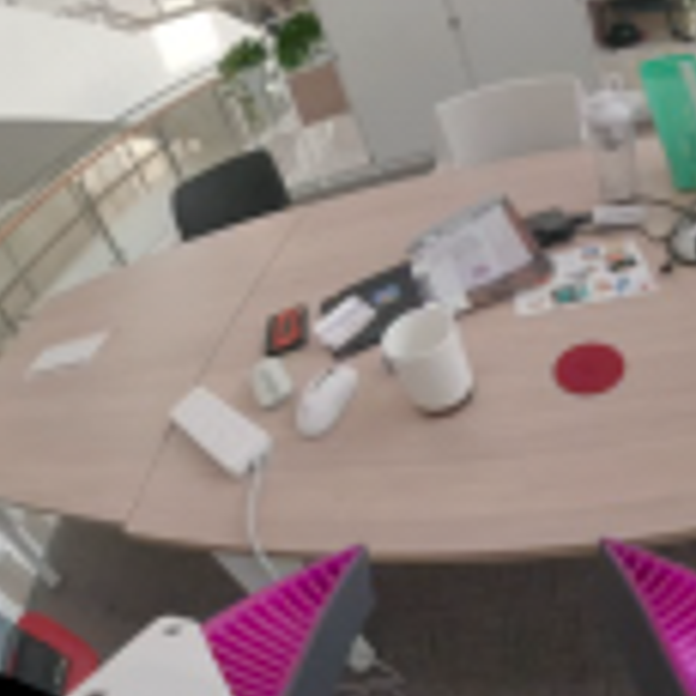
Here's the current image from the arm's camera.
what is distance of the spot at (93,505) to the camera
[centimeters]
Around 81.0 cm.

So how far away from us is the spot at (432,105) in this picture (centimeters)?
I'd say 303.3 cm.

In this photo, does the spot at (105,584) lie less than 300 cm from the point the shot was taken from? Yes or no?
Yes.

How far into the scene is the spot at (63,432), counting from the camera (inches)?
The spot at (63,432) sits about 41.6 in away.

